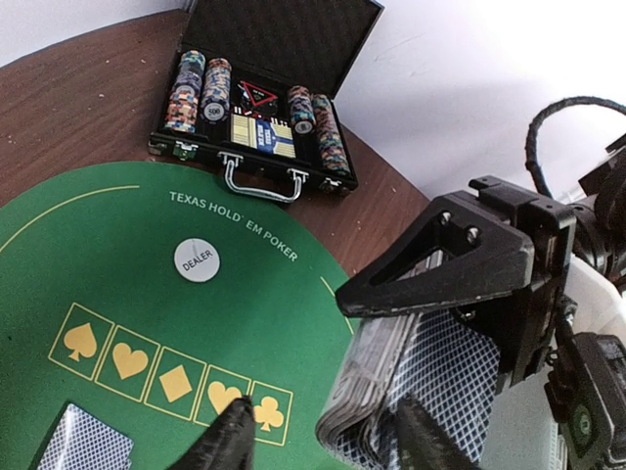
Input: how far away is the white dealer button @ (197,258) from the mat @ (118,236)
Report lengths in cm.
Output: 8.4 centimetres
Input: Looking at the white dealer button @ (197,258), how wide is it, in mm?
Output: 48 millimetres
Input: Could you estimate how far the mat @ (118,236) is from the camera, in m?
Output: 0.279 metres
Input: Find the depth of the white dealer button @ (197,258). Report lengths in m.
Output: 0.315 metres
